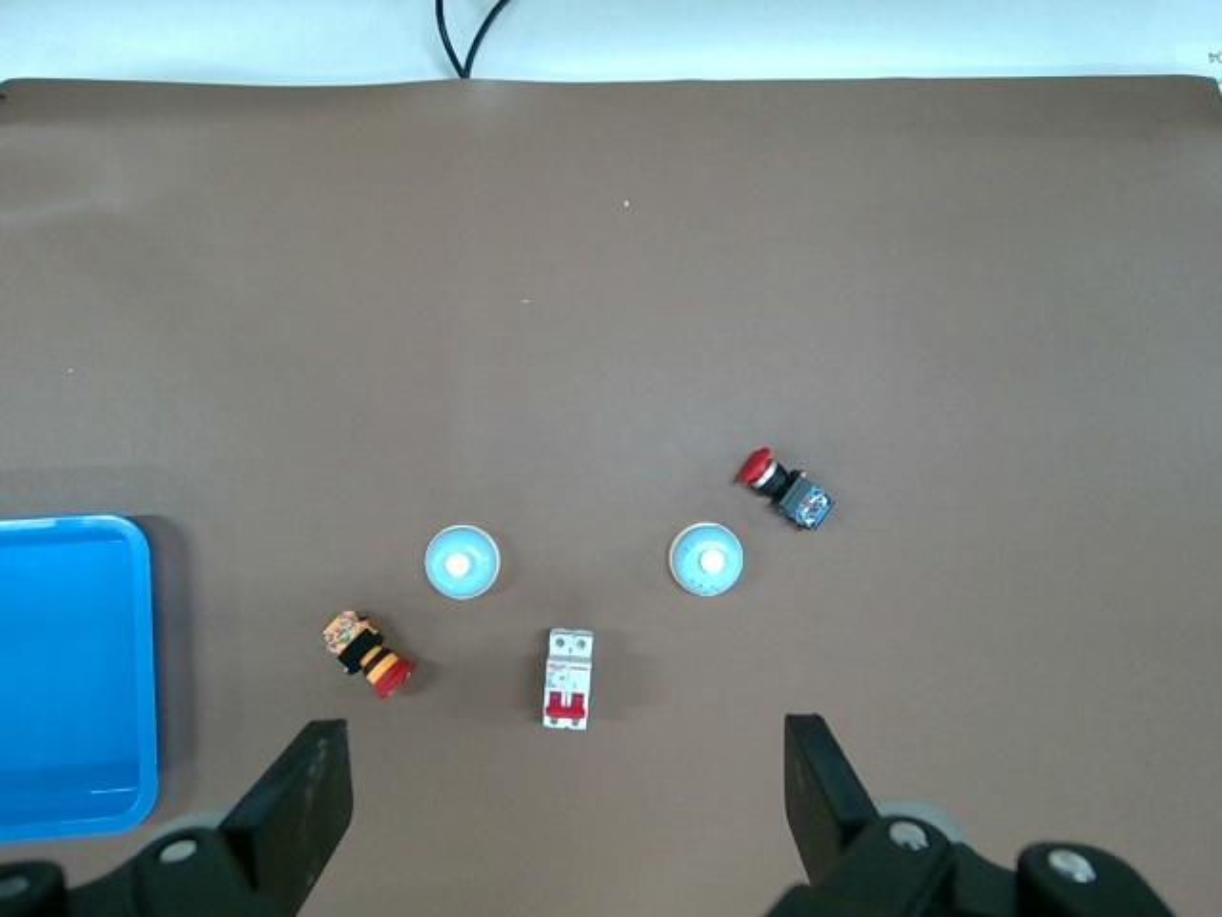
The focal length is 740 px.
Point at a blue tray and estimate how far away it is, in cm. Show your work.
Location: (79, 705)
Endpoints: (79, 516), (79, 835)
Size in pixels = 835 - 516 = 319 px
Physical size ~ 26.0 cm
Distance = focal length * physical size / size in pixels = 740 * 26.0 / 319 = 60.3 cm
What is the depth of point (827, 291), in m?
0.669
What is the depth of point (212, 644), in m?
0.639
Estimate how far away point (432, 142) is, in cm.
66.4
